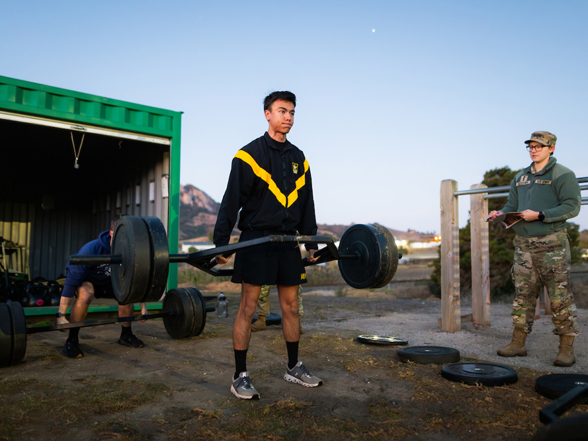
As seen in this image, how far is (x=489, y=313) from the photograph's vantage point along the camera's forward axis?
528 cm

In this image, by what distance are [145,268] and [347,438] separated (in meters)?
1.35

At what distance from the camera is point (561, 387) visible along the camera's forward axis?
2.56 m

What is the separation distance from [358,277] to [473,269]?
278cm

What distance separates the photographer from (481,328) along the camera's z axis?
5176mm

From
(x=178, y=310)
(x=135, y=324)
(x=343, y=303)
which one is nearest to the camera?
(x=178, y=310)

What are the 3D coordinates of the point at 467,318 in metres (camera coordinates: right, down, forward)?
(2.17, 1.23, 5.43)

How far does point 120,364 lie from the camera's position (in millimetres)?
3458

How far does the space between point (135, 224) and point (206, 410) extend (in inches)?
44.0

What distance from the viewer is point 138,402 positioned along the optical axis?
2488 millimetres

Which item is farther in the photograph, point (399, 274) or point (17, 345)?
point (399, 274)

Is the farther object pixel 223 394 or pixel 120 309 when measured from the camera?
pixel 120 309

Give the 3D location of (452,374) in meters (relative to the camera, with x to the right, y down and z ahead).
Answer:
(1.07, 1.04, 2.93)

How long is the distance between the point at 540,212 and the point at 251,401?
2709 millimetres

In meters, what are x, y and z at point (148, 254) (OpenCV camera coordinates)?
(-0.81, 0.19, 2.35)

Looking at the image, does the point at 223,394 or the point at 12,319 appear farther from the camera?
the point at 12,319

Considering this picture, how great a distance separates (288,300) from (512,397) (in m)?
1.46

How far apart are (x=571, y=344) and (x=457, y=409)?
1.77m

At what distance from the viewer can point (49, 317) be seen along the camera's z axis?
576cm

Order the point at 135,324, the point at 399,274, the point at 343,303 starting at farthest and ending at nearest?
the point at 399,274, the point at 343,303, the point at 135,324

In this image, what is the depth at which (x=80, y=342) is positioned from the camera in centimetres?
439

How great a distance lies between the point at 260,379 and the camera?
299cm

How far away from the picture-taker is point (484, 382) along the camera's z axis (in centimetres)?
281
